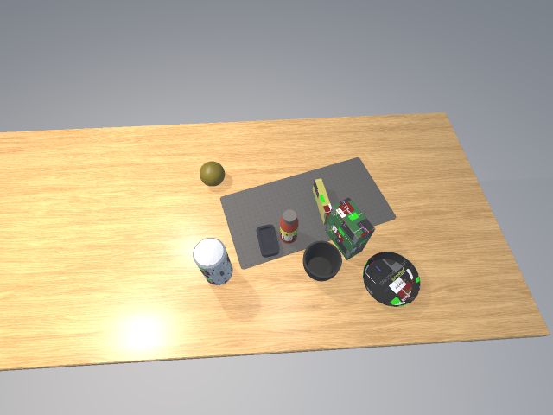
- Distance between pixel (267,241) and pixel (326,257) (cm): 14.5 cm
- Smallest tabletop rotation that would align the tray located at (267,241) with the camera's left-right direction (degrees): 77 degrees
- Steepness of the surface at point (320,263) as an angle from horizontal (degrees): 0 degrees
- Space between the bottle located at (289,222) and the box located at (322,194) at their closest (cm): 7.3 cm
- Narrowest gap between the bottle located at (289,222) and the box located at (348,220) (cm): 7.0 cm
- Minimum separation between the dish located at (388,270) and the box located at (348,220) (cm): 2.6 cm
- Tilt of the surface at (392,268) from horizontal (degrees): 0 degrees
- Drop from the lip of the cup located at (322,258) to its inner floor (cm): 5.6 cm
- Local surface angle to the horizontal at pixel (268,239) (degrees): 1 degree
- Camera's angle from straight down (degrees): 30 degrees
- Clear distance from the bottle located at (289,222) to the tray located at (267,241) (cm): 0.8 cm
